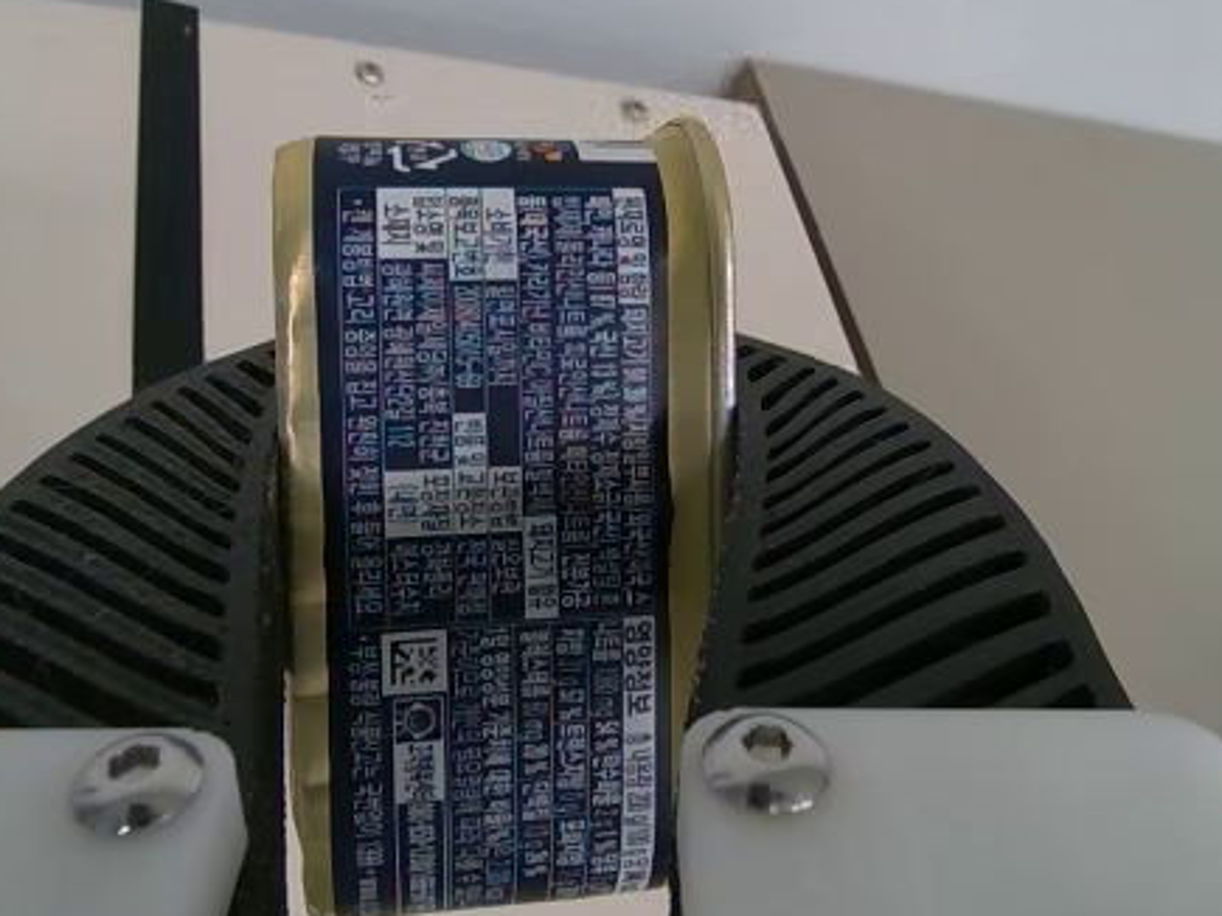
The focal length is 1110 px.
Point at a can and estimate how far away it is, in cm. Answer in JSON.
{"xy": [507, 310], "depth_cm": 10.7}
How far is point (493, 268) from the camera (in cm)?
10.7
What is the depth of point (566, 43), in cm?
60.8
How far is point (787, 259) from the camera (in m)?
0.57
